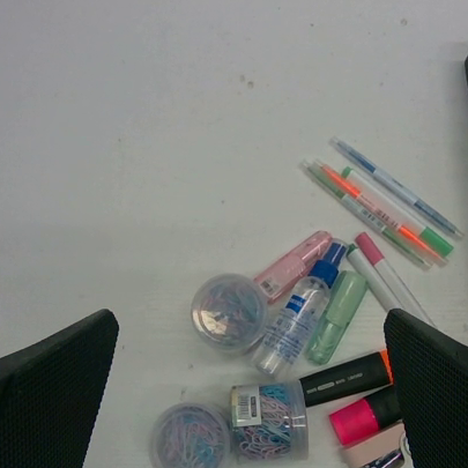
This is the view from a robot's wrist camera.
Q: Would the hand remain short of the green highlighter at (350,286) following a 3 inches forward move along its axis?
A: Yes
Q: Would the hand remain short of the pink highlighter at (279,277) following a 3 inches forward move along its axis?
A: Yes
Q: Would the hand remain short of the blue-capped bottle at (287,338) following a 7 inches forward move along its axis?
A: No
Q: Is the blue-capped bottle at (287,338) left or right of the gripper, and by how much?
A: Looks like 2.3 centimetres to the right.
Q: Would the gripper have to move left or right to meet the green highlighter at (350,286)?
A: Confirmed: right.
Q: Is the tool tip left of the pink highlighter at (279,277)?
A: Yes
